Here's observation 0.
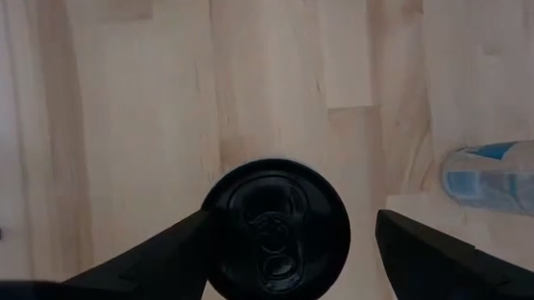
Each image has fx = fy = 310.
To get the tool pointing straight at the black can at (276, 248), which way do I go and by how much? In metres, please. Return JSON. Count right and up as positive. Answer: {"right_m": -0.009, "up_m": -0.008}
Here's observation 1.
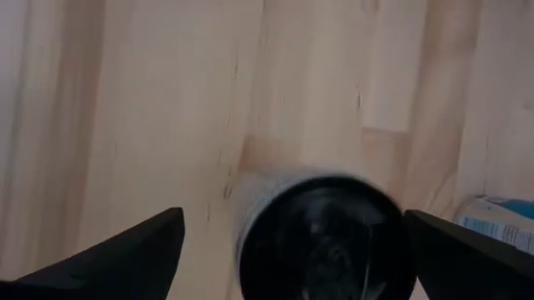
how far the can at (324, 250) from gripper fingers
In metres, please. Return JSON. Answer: {"value_m": 0.013}
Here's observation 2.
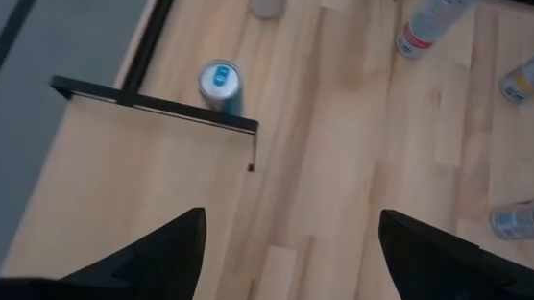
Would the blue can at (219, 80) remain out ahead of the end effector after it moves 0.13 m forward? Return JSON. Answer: {"value": true}
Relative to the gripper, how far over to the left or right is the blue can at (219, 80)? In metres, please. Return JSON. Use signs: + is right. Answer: {"right_m": -0.072}
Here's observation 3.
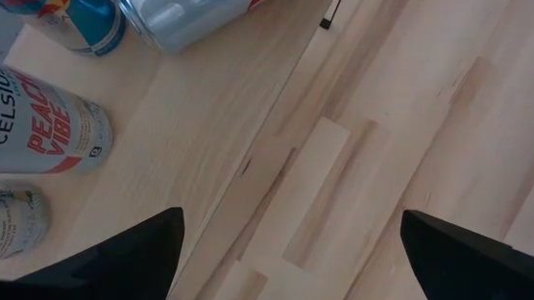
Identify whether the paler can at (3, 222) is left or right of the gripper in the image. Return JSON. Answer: {"value": "left"}
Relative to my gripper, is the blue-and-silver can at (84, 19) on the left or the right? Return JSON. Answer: {"value": "left"}
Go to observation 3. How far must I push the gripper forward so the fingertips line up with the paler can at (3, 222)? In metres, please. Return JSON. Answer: {"value_m": 0.067}
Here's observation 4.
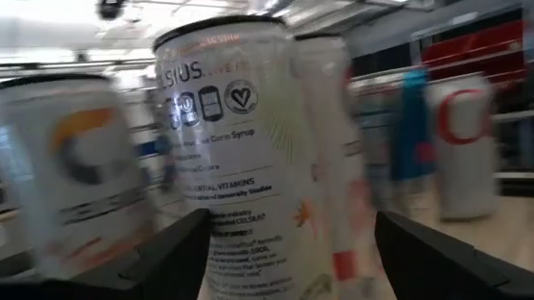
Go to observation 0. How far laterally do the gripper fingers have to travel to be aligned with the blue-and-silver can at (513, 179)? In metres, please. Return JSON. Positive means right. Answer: {"right_m": 0.143}
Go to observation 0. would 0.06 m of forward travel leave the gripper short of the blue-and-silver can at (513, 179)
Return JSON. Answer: {"value": true}
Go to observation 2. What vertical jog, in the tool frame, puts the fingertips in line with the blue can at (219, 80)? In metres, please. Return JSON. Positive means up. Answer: {"up_m": 0.033}
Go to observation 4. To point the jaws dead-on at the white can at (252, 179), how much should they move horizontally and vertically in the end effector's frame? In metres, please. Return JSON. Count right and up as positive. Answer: {"right_m": -0.017, "up_m": 0.019}
